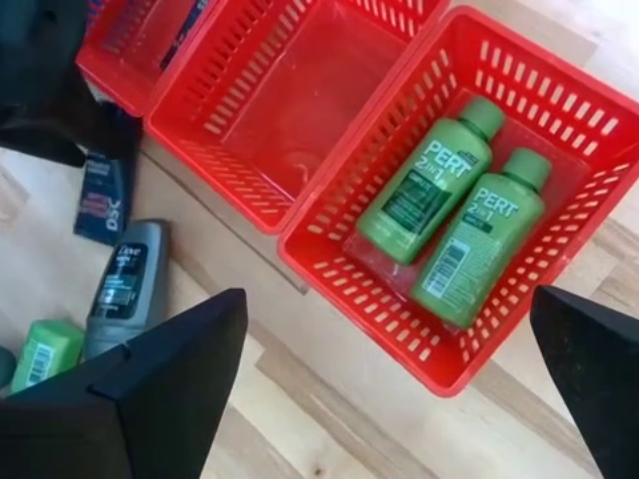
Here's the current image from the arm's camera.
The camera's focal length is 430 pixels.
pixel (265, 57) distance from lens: 291 mm
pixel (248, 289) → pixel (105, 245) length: 124 mm
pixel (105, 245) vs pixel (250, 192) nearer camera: pixel (250, 192)
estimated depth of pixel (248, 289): 295 mm
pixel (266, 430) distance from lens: 283 mm
